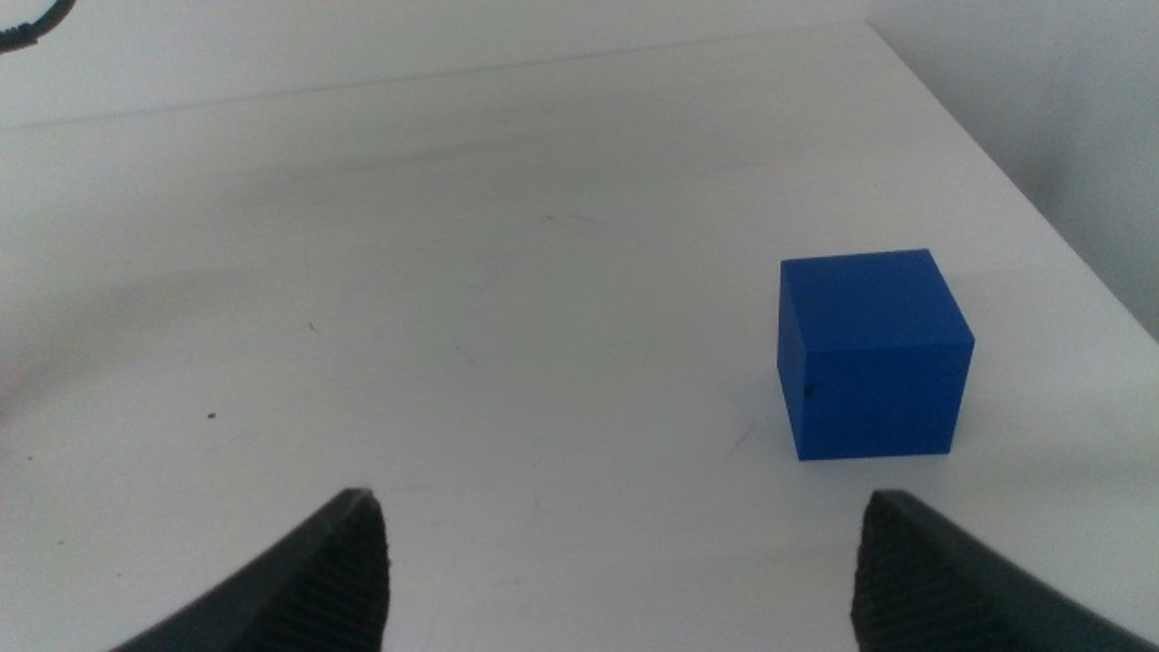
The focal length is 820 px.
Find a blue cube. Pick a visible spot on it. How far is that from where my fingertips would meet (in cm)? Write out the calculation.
Where the fingertips would meet: pixel (625, 542), depth ≈ 11.9 cm
Blue cube: pixel (875, 341), depth ≈ 25.5 cm
Forward = object depth - fingertip depth = 25.5 - 11.9 = 13.6 cm
Right of the fingertips ≈ 8.5 cm
Down from the fingertips ≈ -2.6 cm
Distance = √(forward² + right² + down²) = √(13.6² + 8.5² + (-2.6)²) = 16.2 cm
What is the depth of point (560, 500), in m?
0.285
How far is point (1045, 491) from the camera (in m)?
0.265
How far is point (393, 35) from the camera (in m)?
0.594
